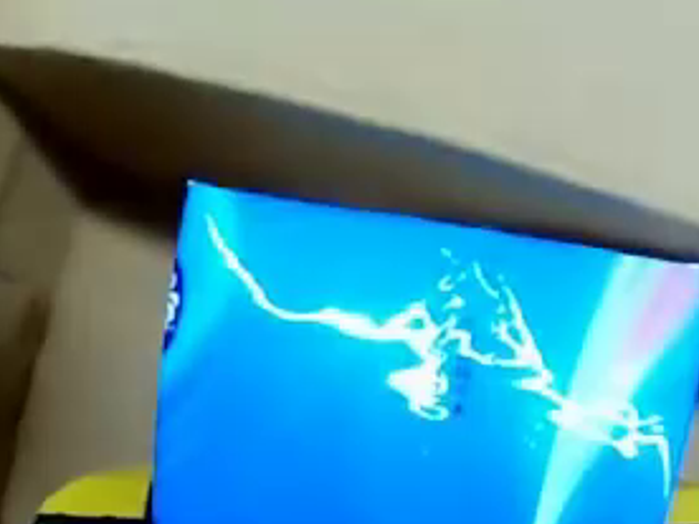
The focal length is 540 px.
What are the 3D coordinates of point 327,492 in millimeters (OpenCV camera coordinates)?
(-3, 29, 63)

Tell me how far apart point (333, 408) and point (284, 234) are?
23mm

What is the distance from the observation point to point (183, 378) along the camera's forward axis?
70mm

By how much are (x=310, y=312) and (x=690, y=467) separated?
0.11 meters

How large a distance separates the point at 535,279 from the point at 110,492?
0.08 metres

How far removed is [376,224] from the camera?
67 mm

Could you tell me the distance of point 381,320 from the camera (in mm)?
65

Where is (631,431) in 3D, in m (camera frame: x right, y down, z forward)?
(0.036, 0.022, 0.059)

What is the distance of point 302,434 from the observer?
2.58 inches

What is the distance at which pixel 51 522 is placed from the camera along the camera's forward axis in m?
0.07

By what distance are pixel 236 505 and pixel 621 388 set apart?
0.174ft

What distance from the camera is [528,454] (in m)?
0.06

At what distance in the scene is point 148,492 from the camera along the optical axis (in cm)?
8.5

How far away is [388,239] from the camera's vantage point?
0.218ft

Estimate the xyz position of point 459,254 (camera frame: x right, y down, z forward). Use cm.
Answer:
(1.4, -0.1, 6.6)

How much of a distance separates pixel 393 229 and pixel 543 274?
2.0 centimetres

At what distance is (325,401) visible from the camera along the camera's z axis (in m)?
0.07

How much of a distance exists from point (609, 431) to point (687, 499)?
1.77 inches
